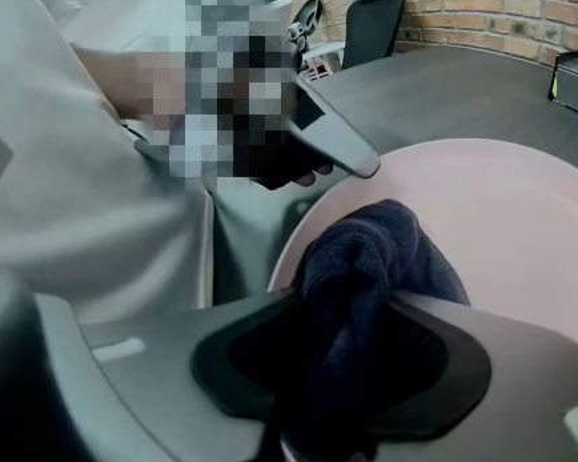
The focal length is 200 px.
**Question:** Tell me by how much the point at (372, 77) is farther from the camera than the bunched cloth at pixel (364, 256).
**Answer:** 0.263 metres

**Question:** Is the point at (446, 133) less than 0.085 metres out from the lens? Write 1 for yes and 0 for no.
**Answer:** 0

**Question:** Give the depth of the point at (297, 127) relative to the camera.
**Answer:** 0.110 metres

**Question:** For this image, determine the depth of the point at (414, 181).
**Answer:** 0.136 metres

**Question:** Kindly provide the distance between the point at (414, 181) and the bunched cloth at pixel (364, 256).
**Answer:** 0.098 metres

